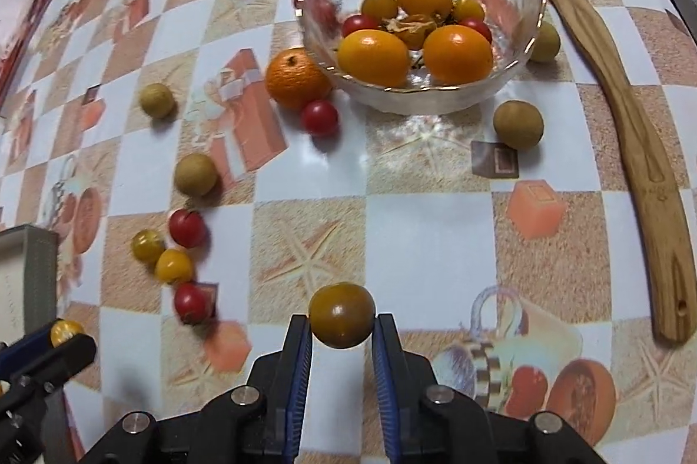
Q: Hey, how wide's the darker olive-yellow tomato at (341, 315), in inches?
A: 0.8
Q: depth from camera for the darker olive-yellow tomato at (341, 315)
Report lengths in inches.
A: 4.2
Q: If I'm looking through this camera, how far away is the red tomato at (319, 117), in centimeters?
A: 17.8
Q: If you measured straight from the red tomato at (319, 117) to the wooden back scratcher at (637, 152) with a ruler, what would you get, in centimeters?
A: 17.0
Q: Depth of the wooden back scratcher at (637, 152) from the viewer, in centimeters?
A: 13.7
